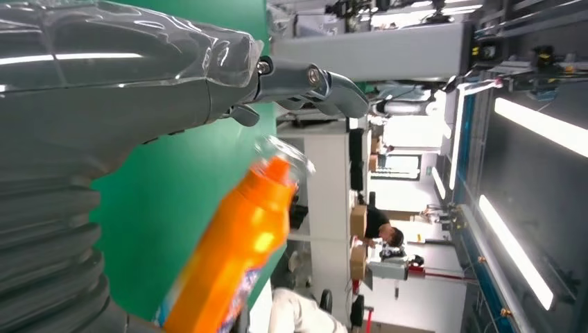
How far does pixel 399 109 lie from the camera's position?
1528 millimetres
